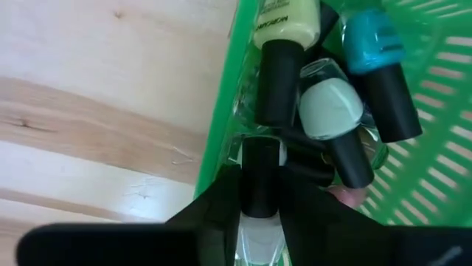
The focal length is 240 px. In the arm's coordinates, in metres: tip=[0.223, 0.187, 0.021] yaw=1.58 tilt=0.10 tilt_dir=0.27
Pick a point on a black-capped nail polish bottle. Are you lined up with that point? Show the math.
Black-capped nail polish bottle: at (259, 174)
Going straight down, the gripper lands at: (259, 174)
Error right in the picture ≈ -0.002 m
Error up in the picture ≈ 0.010 m
Picture right, in the arm's axes = (cos(yaw), sin(yaw)) = (cos(1.58), sin(1.58)) = (-0.009, 1.000)
Picture up, in the arm's axes = (-sin(yaw), cos(yaw)) = (-1.000, -0.009)
Move = error right × picture right + error up × picture up = -0.002 × (-0.009, 1.000) + 0.010 × (-1.000, -0.009) = (-0.010, -0.002) m
Goal = tip + move = (0.223, 0.187) + (-0.010, -0.002) = (0.213, 0.185) m
Length of the move = √((-0.010)² + (-0.002)²) = 0.010 m
Lined up (within 0.02 m)? 0.010 < 0.02, so yes
